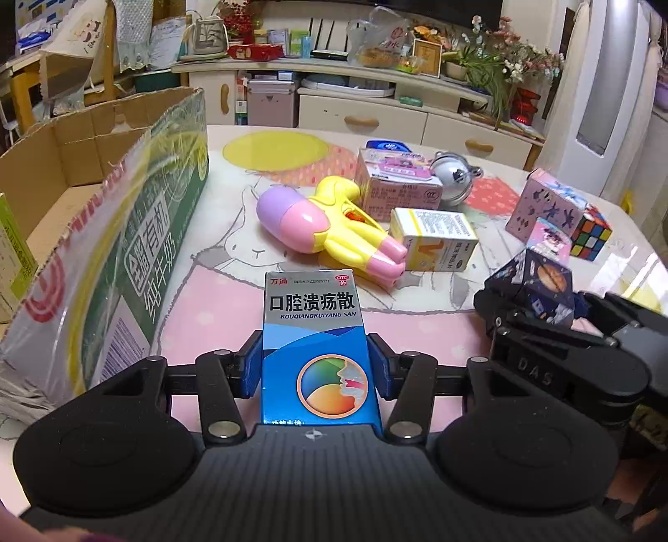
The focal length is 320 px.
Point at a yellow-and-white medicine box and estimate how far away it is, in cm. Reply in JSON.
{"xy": [434, 240], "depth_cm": 21.0}
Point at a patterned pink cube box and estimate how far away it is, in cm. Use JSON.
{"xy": [543, 204], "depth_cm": 23.3}
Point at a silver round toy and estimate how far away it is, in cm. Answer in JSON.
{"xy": [455, 179], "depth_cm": 26.1}
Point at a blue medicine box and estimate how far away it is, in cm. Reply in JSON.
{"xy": [317, 346], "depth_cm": 12.9}
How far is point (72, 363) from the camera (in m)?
0.084
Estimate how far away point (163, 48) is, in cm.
107.8
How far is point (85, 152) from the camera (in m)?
0.256
